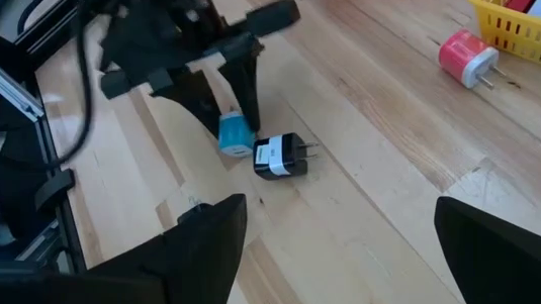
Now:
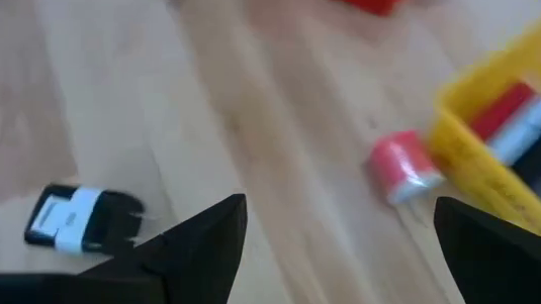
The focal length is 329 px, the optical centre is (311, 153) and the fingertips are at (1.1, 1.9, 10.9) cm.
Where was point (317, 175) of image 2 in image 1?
[408, 90]
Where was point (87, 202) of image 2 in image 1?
[277, 142]
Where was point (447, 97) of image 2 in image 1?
out of view
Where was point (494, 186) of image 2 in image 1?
out of view
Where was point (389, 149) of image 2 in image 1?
[450, 48]
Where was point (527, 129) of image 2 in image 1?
out of view
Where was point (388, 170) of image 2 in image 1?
[454, 64]
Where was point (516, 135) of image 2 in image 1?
out of view
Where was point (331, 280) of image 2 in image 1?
[440, 150]
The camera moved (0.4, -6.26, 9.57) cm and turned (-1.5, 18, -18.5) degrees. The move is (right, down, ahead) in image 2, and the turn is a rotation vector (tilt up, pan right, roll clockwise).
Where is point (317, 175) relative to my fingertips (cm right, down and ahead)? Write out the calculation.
Same point in image 1: (408, 90)
Lens distortion: small
With the camera's turn undone = (408, 90) rotated by (1.5, -18, 18.5) degrees = (319, 101)
Parallax in y = 101 - 175 = -74 px
Pixels from centre = 101 - 153 = -52 px
Depth = (focal length · move down - pixels from centre · move ahead) / parallax = (329 · (-6.26) - (-52) · 9.57) / (-74) = (-2059.54 - (-497.64)) / (-74) = -1561.9 / (-74) = 21.1 cm
Right of the camera = (x - centre x) · depth / focal length = (317 - 311) · 21.1 / 329 = 0.4 cm
Down from the camera = (y - centre y) · depth / focal length = (175 - 153) · 21.1 / 329 = 1.4 cm
From the fingertips = (right, down, depth) - fingertips = (0.4, 1.4, 21.1) - (1.1, 1.9, 10.9) = (-0.7, -0.5, 10.2) cm
Would the fingertips close on that exact spot? no
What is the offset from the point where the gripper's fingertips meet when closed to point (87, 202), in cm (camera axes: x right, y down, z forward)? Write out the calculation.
Same point in image 1: (277, 142)
Lens distortion: small
With the camera's turn undone = (277, 142) rotated by (1.5, -18, 18.5) degrees = (174, 103)
Parallax in y = 103 - 202 = -99 px
Pixels from centre = 103 - 153 = -50 px
Depth = (focal length · move down - pixels from centre · move ahead) / parallax = (329 · (-6.26) - (-50) · 9.57) / (-99) = (-2059.54 - (-478.5)) / (-99) = -1581.04 / (-99) = 16.0 cm
Right of the camera = (x - centre x) · depth / focal length = (87 - 311) · 16.0 / 329 = -10.9 cm
Down from the camera = (y - centre y) · depth / focal length = (202 - 153) · 16.0 / 329 = 2.4 cm
From the fingertips = (right, down, depth) - fingertips = (-10.9, 2.4, 16.0) - (1.1, 1.9, 10.9) = (-12.0, 0.5, 5.1) cm
Would the fingertips close on that exact spot? no
